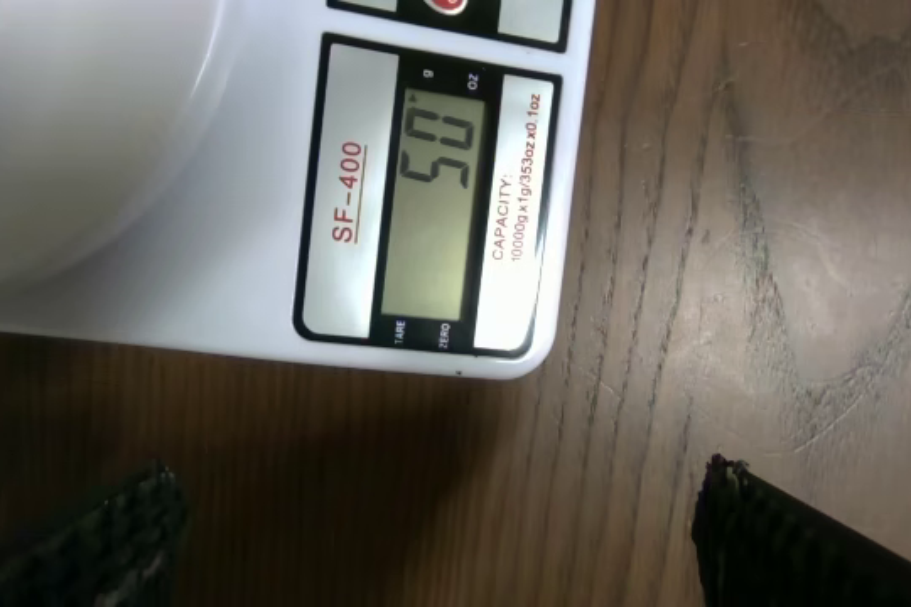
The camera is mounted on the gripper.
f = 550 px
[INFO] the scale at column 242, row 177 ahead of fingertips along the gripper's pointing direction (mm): 49
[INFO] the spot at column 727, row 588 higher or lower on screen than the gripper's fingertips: lower
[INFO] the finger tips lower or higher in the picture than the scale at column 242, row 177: lower
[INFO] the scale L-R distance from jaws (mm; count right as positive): -44
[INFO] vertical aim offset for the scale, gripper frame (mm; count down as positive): -44
